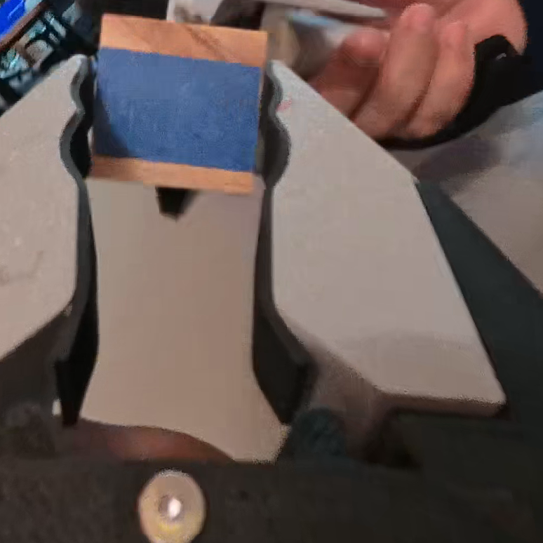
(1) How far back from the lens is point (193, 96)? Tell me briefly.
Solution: Seen from the camera, point (193, 96) lies at a depth of 4.8 inches.
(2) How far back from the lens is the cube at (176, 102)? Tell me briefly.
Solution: Seen from the camera, the cube at (176, 102) lies at a depth of 4.8 inches.
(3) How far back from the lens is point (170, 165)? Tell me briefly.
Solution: Seen from the camera, point (170, 165) lies at a depth of 5.0 inches.
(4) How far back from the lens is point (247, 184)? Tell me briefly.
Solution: Seen from the camera, point (247, 184) lies at a depth of 5.1 inches.
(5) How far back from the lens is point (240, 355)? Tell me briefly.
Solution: Seen from the camera, point (240, 355) lies at a depth of 12.9 inches.
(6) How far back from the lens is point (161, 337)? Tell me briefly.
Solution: Seen from the camera, point (161, 337) lies at a depth of 14.7 inches.
